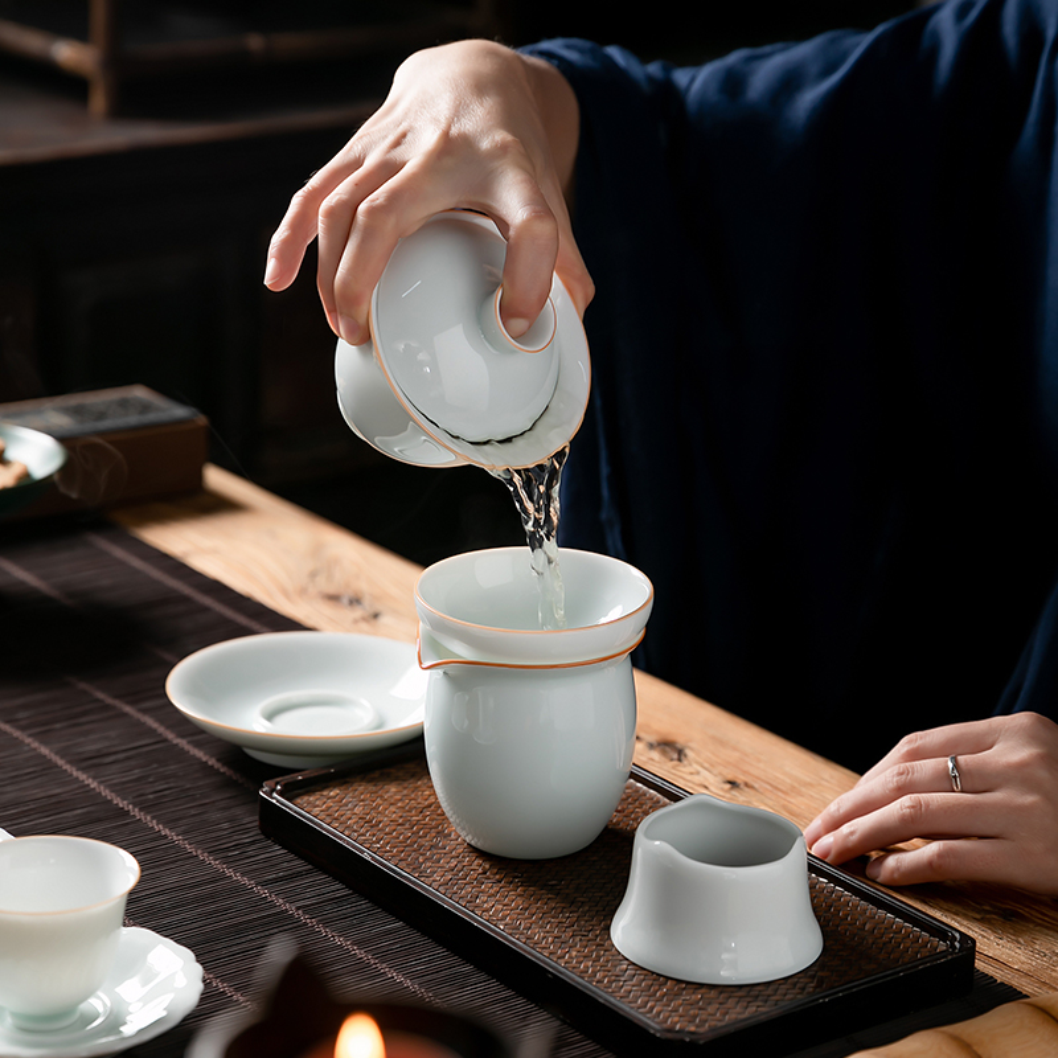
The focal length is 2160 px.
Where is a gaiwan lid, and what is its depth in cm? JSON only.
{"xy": [462, 335], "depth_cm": 74.3}
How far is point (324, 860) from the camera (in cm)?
76.0
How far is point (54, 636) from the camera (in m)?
0.973
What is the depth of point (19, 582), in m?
1.045
